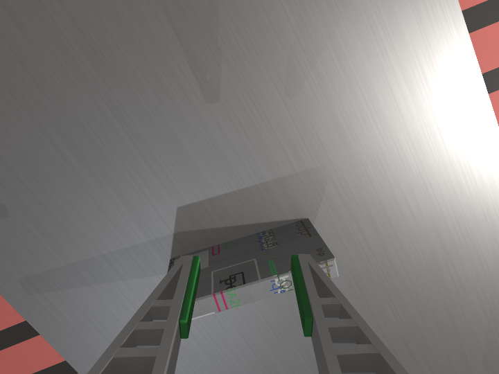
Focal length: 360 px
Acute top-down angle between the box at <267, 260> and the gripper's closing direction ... 15°
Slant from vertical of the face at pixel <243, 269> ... 0°
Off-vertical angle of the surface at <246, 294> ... 90°
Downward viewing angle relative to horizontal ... 71°
